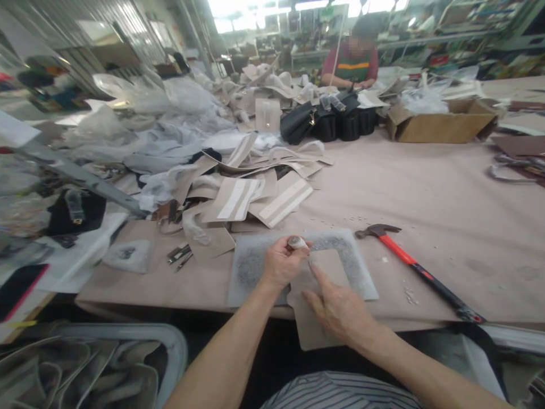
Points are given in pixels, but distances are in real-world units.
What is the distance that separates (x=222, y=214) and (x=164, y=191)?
1.007 ft

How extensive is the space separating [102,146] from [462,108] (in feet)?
5.31

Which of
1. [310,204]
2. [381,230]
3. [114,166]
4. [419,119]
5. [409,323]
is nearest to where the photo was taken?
[409,323]

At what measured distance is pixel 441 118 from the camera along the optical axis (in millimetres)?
631

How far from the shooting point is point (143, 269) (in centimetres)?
46.1

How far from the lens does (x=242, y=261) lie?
1.418 ft

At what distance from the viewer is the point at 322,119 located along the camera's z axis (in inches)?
30.57

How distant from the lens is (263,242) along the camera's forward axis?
469 mm

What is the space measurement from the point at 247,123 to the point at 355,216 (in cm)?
79.1

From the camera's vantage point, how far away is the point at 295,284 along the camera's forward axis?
367 millimetres

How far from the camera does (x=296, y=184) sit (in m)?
0.56

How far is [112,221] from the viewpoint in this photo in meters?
0.58

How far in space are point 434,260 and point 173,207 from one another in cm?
75.6

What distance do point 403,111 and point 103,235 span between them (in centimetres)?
117.9

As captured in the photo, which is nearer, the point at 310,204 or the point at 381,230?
the point at 381,230

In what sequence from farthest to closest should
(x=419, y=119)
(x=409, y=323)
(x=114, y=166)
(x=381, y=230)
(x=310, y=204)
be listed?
1. (x=114, y=166)
2. (x=419, y=119)
3. (x=310, y=204)
4. (x=381, y=230)
5. (x=409, y=323)

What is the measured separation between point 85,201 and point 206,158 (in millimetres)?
416

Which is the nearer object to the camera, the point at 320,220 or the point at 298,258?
the point at 298,258

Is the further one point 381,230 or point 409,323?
point 381,230

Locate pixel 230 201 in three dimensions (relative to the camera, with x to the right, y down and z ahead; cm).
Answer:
(-11.8, -1.1, 52.0)

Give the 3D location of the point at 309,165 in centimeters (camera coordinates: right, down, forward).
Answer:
(13.4, -18.7, 64.7)

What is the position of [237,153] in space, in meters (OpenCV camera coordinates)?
(-0.141, -0.277, 0.743)

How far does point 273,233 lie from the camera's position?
495mm
